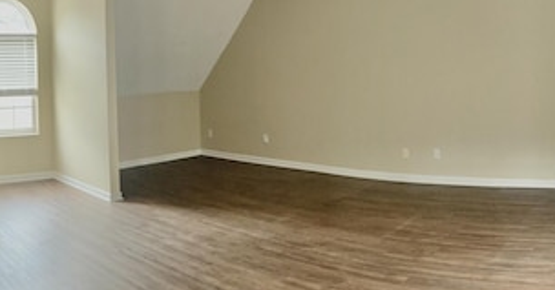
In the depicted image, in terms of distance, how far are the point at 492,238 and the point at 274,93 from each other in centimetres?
455

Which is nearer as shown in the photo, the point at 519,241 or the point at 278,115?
the point at 519,241

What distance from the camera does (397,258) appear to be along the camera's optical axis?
5.56 metres

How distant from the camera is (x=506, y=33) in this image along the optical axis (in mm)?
8178

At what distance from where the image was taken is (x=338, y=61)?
928cm

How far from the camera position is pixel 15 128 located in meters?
9.08

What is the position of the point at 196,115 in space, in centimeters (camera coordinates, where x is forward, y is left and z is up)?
(1118, 121, 43)

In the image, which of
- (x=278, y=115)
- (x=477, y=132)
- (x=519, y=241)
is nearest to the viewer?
(x=519, y=241)

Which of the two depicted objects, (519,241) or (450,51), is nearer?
(519,241)

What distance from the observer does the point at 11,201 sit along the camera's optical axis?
7.78m

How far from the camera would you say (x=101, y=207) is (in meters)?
7.54

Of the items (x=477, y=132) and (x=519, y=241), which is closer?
(x=519, y=241)

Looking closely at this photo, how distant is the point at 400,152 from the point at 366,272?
3899mm

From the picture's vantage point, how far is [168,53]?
9922mm

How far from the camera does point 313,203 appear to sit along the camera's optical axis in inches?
305

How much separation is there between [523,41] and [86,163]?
4878 mm

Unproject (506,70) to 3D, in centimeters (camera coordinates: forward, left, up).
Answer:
(819, -241, 78)

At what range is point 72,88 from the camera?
338 inches

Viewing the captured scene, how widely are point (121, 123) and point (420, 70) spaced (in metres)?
3.93

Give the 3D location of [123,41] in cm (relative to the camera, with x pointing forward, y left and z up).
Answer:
(907, 186, 125)

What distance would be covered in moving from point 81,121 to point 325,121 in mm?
3024

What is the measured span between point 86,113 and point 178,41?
6.69 feet

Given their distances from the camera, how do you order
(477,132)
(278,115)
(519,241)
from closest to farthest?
(519,241) < (477,132) < (278,115)
